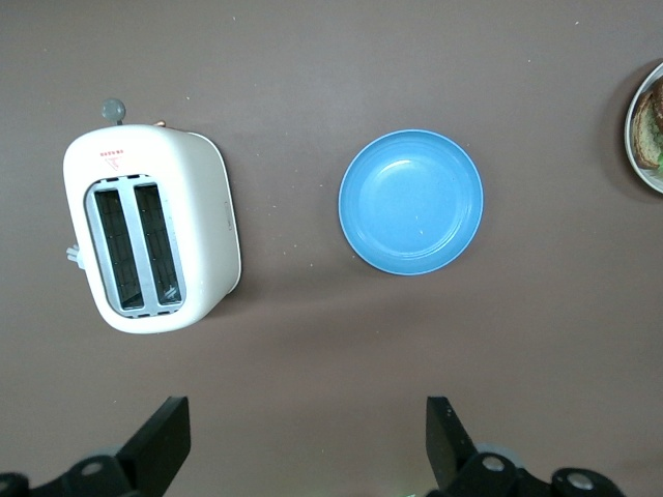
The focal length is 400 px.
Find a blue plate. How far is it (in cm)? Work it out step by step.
Pixel: (410, 197)
Edge pixels: (410, 129), (410, 274)
Size in the image = 274 − 129 = 145 px
Physical size ≈ 19.9 cm
Distance from the camera = focal length × physical size ÷ size in the image = 400 × 19.9 ÷ 145 = 54.9 cm
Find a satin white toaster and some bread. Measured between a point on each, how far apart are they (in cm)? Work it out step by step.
Satin white toaster: at (157, 251), depth ≈ 44.4 cm
Bread: at (647, 137), depth ≈ 53.6 cm
Difference in the image plane ≈ 63.7 cm
Depth difference = 53.6 − 44.4 = 9.2 cm
Distance = √(difference in the image plane² + depth difference²) = √(63.7² + 9.2²) = 64.4 cm
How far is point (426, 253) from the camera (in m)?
0.575
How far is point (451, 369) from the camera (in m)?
0.622
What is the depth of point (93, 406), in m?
0.631
